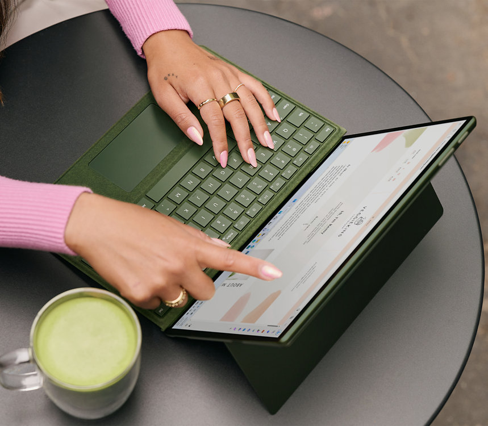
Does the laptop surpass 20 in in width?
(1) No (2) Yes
1

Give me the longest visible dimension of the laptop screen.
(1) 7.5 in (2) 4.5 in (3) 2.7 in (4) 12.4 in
4

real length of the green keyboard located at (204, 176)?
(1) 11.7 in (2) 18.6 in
1

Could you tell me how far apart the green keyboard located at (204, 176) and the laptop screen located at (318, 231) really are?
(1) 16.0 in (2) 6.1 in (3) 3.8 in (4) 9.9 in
2

